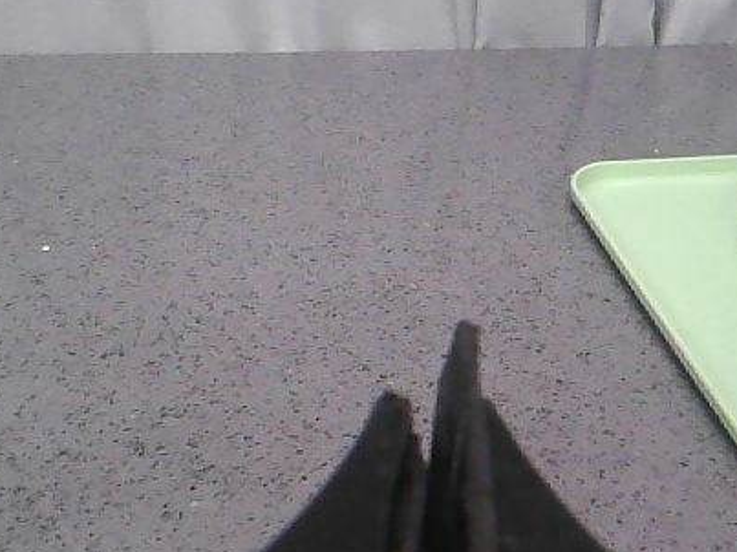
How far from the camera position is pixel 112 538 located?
12.84 inches

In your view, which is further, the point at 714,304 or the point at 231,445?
the point at 714,304

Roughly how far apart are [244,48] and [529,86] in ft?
0.750

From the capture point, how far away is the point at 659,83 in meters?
0.691

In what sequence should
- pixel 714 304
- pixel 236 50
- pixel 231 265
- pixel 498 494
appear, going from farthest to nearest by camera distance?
pixel 236 50 > pixel 231 265 > pixel 714 304 > pixel 498 494

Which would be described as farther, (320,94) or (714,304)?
(320,94)

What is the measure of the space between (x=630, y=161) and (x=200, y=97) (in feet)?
0.993

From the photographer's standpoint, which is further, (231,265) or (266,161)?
(266,161)

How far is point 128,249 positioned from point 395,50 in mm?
341

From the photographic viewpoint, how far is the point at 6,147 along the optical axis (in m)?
0.573

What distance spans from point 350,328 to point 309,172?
0.521ft

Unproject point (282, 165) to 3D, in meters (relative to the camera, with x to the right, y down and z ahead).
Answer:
(-0.053, -0.069, 0.563)

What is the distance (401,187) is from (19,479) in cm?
27.5

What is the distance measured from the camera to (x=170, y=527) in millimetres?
330

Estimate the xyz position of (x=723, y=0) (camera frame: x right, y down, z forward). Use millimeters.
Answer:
(306, -237, 750)

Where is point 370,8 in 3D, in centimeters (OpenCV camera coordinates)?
(0.2, -21.4, 71.4)

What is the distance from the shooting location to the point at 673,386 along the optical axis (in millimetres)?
392

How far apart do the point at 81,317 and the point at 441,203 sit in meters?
0.208

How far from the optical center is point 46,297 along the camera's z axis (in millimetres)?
444

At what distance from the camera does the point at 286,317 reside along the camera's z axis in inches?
17.04

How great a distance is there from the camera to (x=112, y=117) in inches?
24.10

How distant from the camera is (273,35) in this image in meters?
0.719

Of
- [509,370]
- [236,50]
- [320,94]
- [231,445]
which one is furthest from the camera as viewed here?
[236,50]
